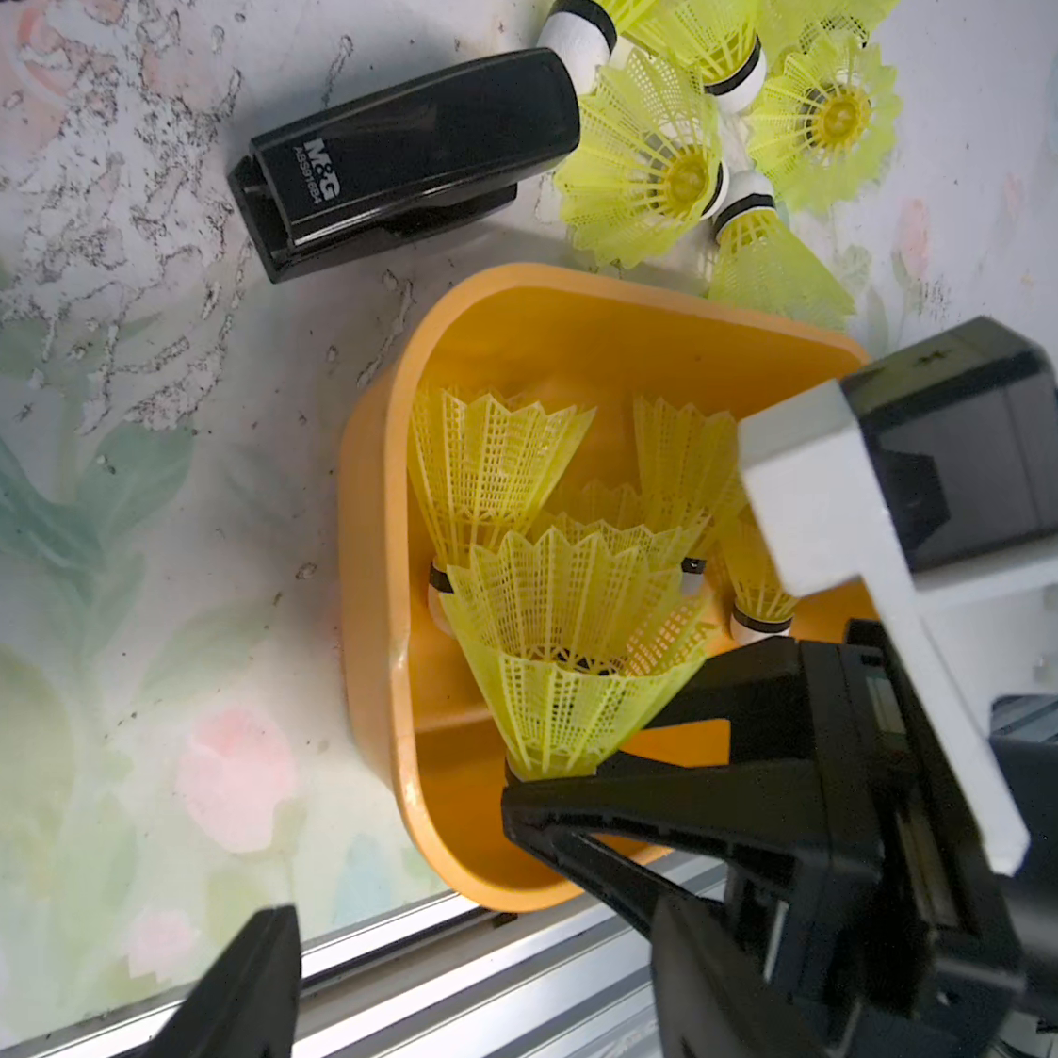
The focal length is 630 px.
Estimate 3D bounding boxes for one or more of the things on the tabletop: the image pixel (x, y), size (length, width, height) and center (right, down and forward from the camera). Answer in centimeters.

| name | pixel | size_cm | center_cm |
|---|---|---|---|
| black plastic object | [444, 150] | [9.5, 3.5, 4.5] | [-3.6, -10.1, 19.4] |

